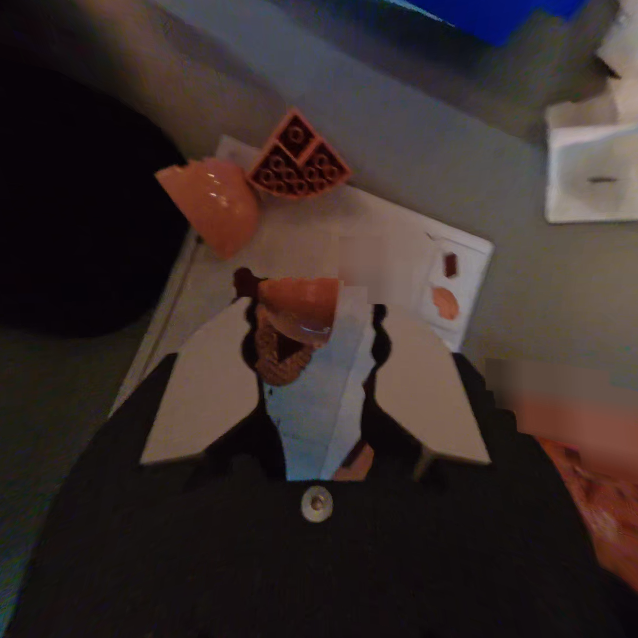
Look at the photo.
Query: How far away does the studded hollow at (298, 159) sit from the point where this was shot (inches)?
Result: 5.4 inches
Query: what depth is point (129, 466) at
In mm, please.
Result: 58 millimeters
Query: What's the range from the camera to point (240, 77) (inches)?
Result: 6.2 inches
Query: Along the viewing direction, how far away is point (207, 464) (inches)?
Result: 2.4 inches
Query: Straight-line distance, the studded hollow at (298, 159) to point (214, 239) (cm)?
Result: 6.0 centimeters
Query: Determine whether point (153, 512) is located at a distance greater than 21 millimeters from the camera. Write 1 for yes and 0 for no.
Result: 1
